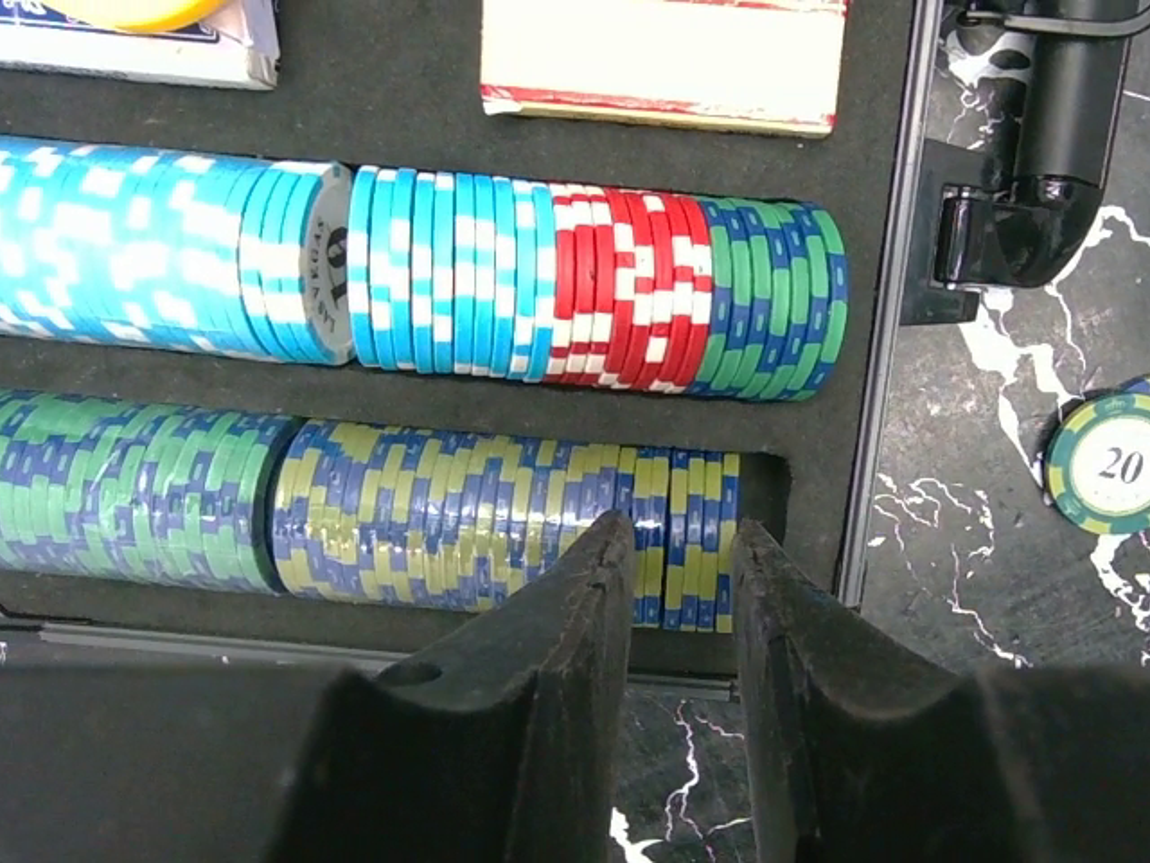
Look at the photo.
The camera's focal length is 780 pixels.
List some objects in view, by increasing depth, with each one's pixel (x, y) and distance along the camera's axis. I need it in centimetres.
light blue poker chip: [380, 266], 13.8 cm
light blue poker chip: [360, 218], 13.9 cm
light blue poker chip: [257, 205], 13.9 cm
light blue poker chip: [444, 229], 13.9 cm
light blue poker chip: [505, 232], 14.0 cm
light blue poker chip: [403, 207], 14.0 cm
light blue poker chip: [545, 238], 14.0 cm
light blue poker chip: [424, 205], 14.1 cm
red white poker chip: [624, 234], 14.1 cm
light blue poker chip: [308, 299], 14.1 cm
red white poker chip: [563, 313], 14.1 cm
red white poker chip: [698, 223], 14.3 cm
light blue poker chip: [464, 184], 14.4 cm
light blue poker chip: [521, 189], 14.5 cm
light blue poker chip: [484, 340], 14.5 cm

